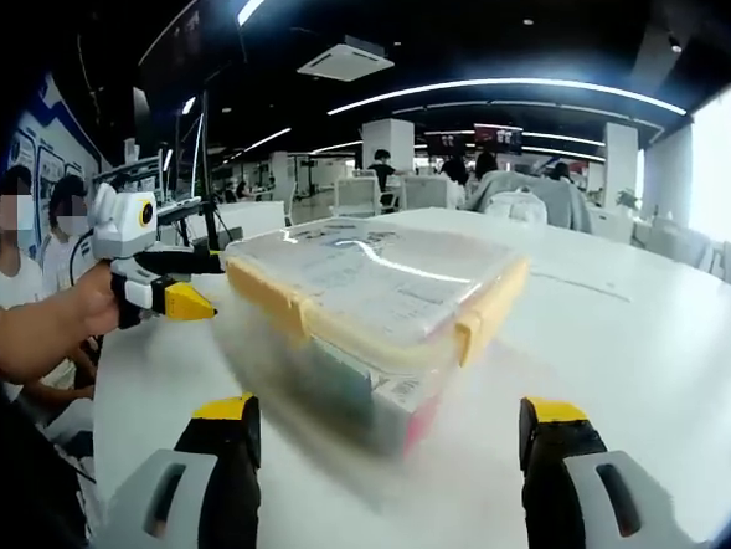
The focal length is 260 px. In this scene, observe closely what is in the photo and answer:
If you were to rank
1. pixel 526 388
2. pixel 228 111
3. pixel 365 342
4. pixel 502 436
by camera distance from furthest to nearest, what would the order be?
pixel 228 111
pixel 526 388
pixel 502 436
pixel 365 342

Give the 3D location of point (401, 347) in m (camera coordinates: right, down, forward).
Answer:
(0.012, 0.025, 0.088)

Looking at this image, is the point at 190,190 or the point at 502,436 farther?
the point at 190,190

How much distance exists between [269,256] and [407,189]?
2.31 meters

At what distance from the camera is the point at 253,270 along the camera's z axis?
0.15 metres

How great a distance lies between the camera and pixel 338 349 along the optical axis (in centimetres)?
10.6

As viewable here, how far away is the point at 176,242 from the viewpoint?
4.542ft

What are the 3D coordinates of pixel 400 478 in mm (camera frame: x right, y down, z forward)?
(16, 108, 107)

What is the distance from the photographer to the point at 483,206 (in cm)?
110.6

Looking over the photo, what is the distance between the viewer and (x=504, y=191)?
1.01 metres

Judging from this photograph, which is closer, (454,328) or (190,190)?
(454,328)

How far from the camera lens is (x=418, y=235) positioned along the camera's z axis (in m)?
0.21

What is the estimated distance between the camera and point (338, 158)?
4.95 meters

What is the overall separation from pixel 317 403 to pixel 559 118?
6.09 metres

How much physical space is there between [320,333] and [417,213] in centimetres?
88.1

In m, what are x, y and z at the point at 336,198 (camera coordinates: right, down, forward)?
(-0.295, -0.771, 2.575)

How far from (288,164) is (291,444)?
540.7 cm

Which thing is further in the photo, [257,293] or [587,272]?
[587,272]

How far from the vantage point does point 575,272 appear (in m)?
0.35

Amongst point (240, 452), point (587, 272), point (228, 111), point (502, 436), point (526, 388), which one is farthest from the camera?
point (228, 111)

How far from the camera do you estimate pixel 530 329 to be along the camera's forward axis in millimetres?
223

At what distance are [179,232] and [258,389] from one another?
1.59m

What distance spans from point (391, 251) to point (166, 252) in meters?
0.26
